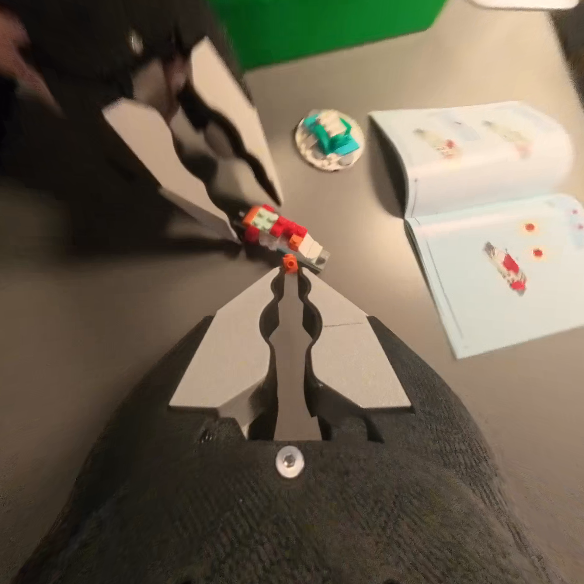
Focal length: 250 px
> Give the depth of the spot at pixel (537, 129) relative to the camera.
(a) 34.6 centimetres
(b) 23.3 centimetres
(b)
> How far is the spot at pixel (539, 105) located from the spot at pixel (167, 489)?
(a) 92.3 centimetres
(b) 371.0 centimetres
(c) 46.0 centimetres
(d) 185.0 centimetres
(c)
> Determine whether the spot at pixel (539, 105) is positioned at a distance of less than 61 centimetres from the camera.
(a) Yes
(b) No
(a)
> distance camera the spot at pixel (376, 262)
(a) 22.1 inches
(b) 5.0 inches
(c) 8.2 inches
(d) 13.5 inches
(c)
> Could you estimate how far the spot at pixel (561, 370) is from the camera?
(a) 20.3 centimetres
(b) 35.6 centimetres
(a)
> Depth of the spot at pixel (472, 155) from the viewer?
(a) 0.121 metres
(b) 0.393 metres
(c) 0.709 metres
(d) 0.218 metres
(d)
